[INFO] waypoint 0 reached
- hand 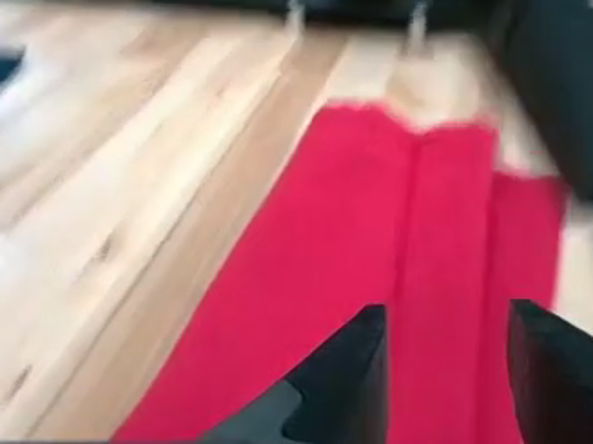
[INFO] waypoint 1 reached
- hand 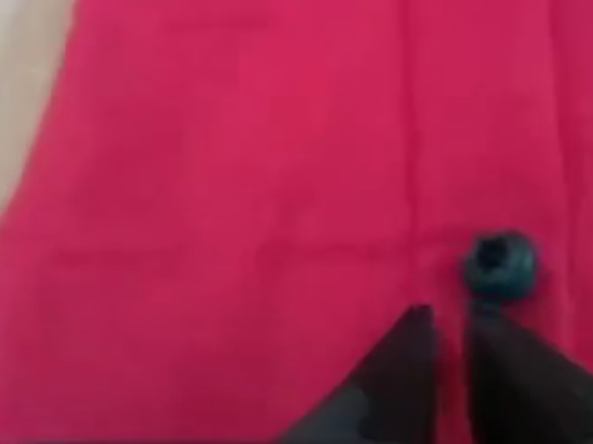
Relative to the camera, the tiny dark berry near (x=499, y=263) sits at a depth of 0.110 m.
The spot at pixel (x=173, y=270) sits 0.128 m from the camera.
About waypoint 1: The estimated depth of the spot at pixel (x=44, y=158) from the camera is 0.146 m.
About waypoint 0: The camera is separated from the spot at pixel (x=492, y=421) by 0.204 m.
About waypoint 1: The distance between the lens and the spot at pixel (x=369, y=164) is 0.129 m.
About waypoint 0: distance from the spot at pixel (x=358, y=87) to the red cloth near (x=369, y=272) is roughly 0.208 m
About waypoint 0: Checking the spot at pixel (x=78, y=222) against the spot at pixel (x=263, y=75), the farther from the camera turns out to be the spot at pixel (x=263, y=75).
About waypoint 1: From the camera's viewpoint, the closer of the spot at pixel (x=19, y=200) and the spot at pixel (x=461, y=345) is the spot at pixel (x=461, y=345).
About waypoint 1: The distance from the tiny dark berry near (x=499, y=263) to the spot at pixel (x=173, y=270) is 0.067 m.
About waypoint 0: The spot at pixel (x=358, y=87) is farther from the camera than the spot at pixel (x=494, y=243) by 0.155 m.
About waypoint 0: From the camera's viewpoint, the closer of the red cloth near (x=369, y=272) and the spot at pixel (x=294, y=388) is the spot at pixel (x=294, y=388).
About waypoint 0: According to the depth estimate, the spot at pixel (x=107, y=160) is 0.366 m from the camera.
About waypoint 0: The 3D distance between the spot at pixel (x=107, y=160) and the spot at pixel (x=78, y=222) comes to 0.058 m.
